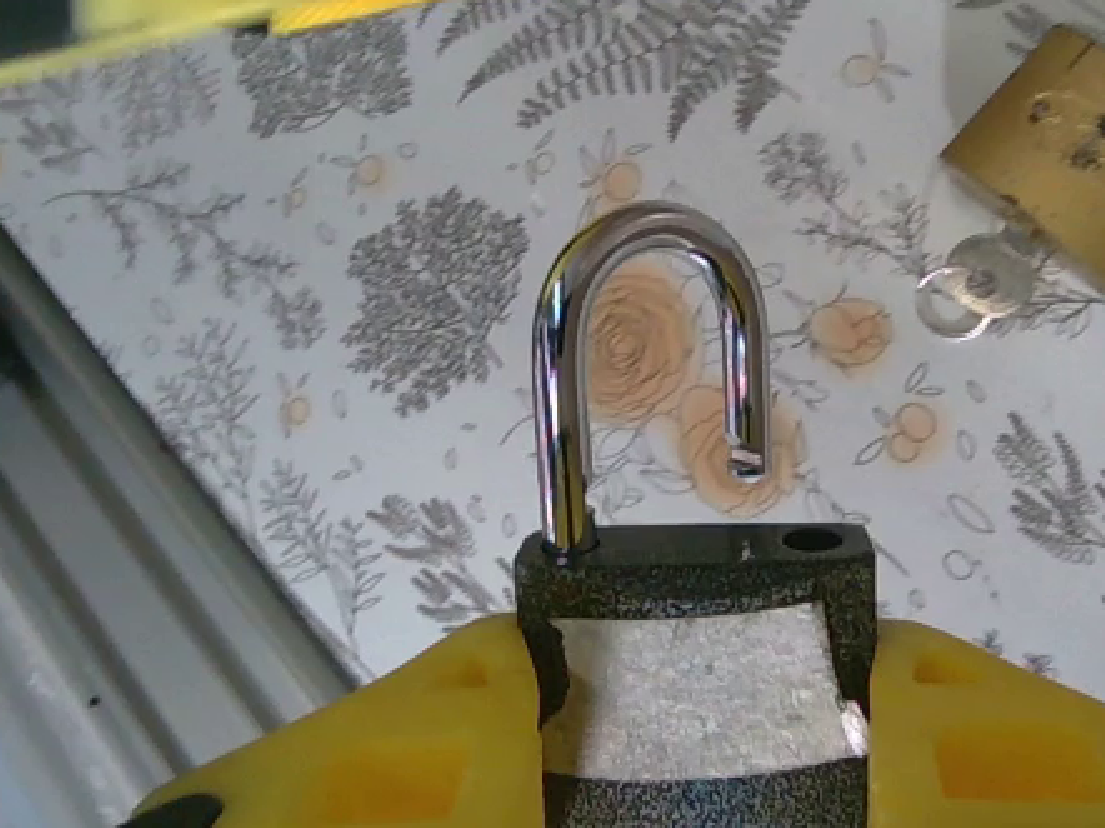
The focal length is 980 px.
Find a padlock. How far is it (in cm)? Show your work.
Location: (701, 651)
Edges: (528, 537), (868, 537)
Size in pixels = 868 − 528 = 340 px
Actual size ≈ 3.1 cm
Distance from the camera = focal length × actual size ÷ size in pixels = 980 × 3.1 ÷ 340 = 8.9 cm
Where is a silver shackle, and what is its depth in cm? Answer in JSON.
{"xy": [646, 226], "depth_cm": 9.0}
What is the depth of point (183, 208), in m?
0.307
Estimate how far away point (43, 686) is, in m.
0.288
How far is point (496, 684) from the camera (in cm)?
7.9
